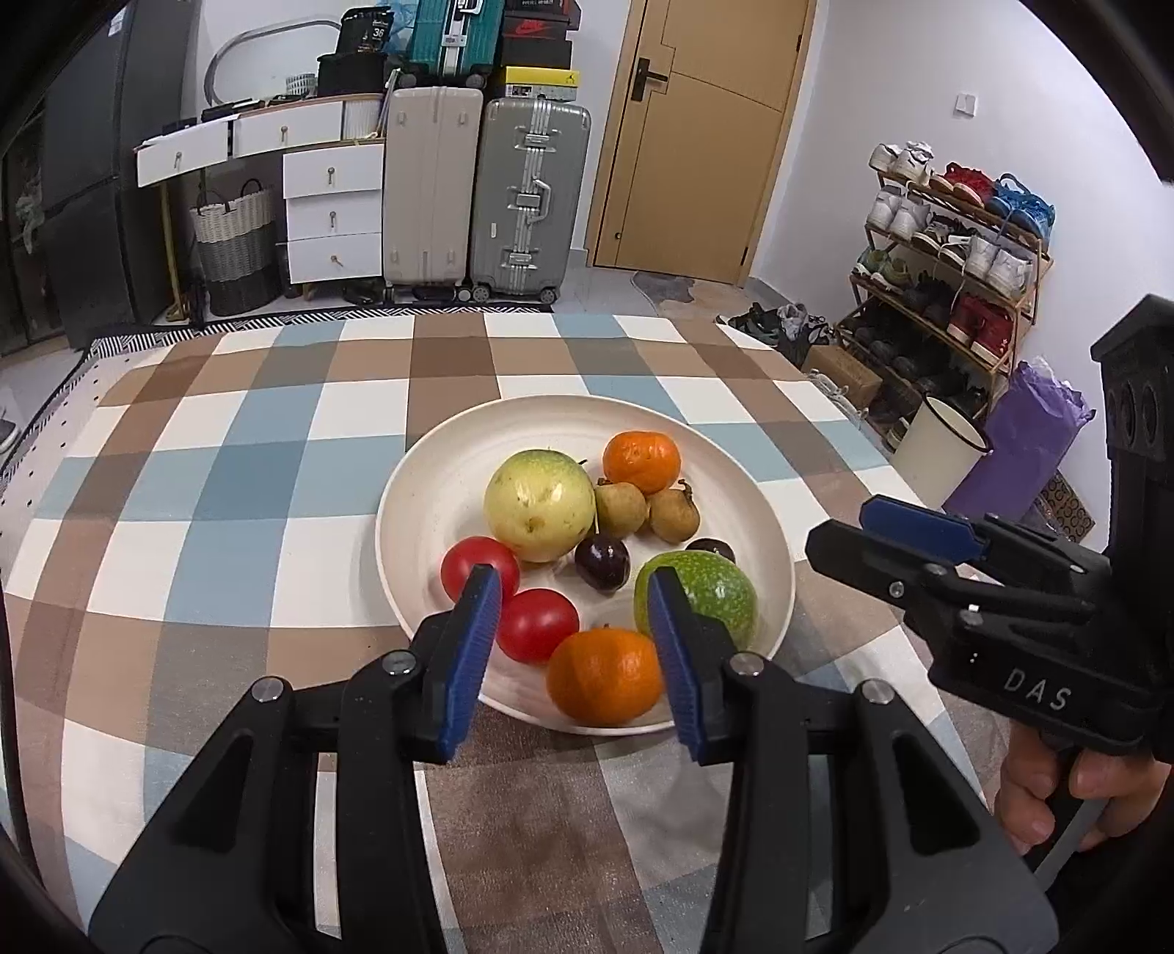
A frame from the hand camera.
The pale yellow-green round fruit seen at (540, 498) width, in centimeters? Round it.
5
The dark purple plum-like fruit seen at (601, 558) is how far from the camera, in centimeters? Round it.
19
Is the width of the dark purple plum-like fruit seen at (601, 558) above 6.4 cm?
no
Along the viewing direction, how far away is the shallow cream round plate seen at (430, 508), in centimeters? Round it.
21
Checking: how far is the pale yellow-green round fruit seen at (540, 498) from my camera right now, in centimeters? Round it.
18
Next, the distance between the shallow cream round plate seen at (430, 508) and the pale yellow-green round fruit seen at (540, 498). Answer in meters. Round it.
0.07
